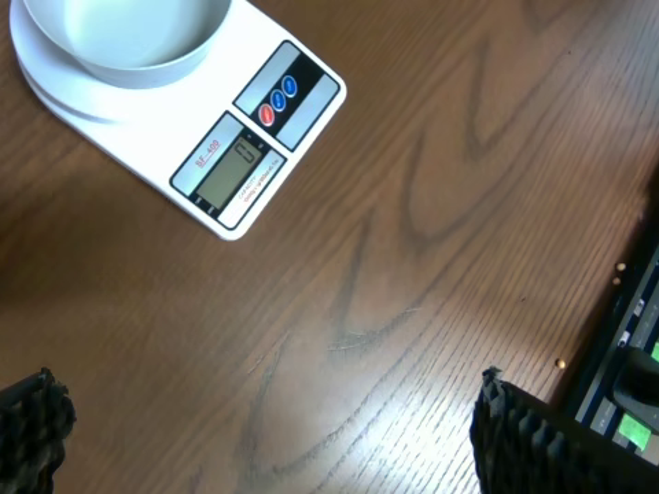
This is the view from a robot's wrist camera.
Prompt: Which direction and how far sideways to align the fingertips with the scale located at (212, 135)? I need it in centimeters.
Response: Left 4.4 cm.

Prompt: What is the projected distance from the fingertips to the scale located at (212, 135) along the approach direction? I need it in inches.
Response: Around 9.5 in.

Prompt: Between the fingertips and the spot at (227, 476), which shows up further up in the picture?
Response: The fingertips.

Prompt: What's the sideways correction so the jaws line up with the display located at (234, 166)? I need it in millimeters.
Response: Left 29 mm.

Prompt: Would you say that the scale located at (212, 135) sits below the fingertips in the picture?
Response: No.

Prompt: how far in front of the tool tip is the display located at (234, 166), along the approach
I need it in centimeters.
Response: Around 23.3 cm.

